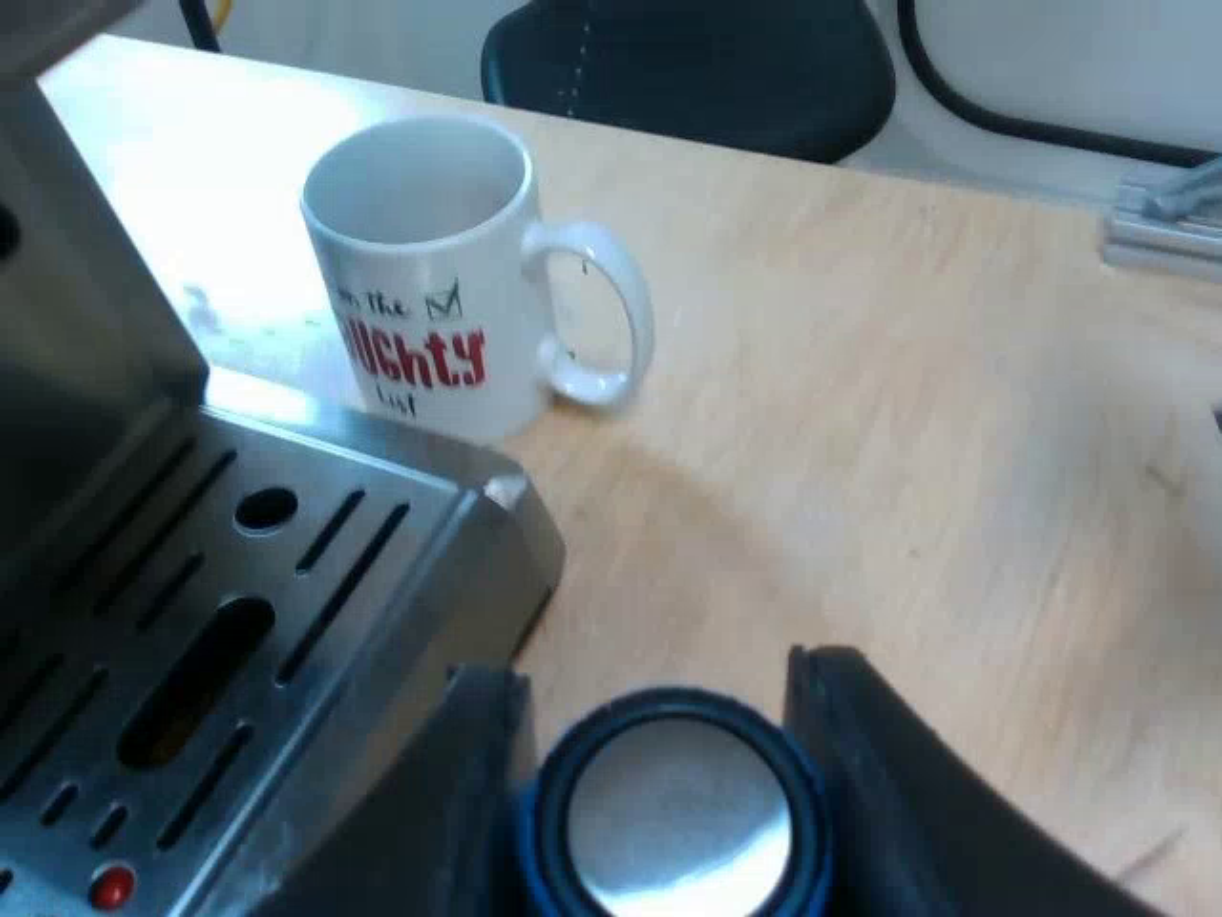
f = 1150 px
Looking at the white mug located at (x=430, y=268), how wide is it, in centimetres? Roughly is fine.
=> 10 centimetres
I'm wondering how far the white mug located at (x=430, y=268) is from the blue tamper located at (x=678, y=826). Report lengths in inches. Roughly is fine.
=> 12 inches
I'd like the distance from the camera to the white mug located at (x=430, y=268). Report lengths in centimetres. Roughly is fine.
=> 38 centimetres
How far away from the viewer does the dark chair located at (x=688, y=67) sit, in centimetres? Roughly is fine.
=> 94 centimetres
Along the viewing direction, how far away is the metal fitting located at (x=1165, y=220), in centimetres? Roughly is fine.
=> 49 centimetres
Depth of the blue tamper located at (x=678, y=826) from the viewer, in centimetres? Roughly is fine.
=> 9 centimetres
